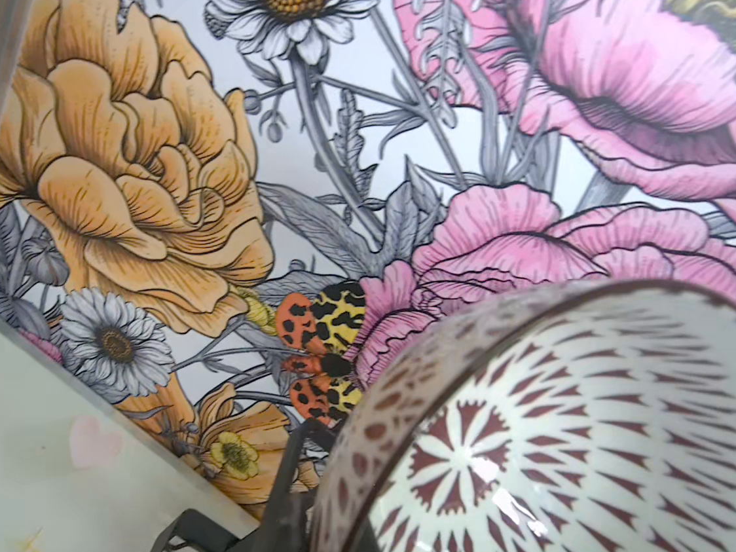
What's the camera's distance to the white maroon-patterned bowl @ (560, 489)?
13.4 centimetres.
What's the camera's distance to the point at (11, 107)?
33.2 centimetres.
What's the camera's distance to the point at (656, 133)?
28.2 centimetres.
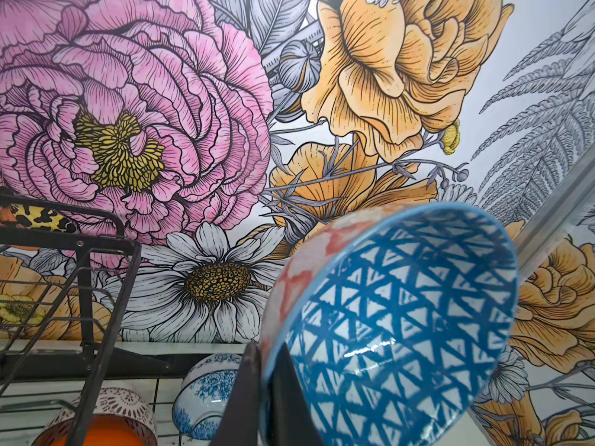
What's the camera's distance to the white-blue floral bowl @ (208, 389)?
35.7 centimetres.
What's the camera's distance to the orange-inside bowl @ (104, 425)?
21.9 centimetres.
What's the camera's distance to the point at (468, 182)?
45.1 centimetres.
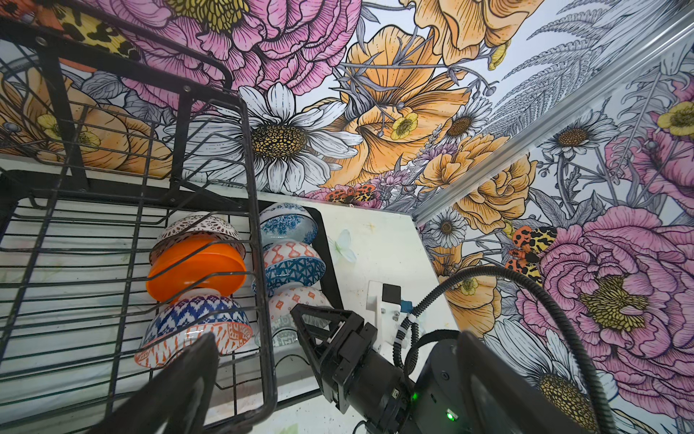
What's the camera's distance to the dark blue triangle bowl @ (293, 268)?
36.4 centimetres.
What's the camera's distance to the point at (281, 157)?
48.2 centimetres.
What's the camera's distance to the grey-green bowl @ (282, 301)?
35.0 centimetres.
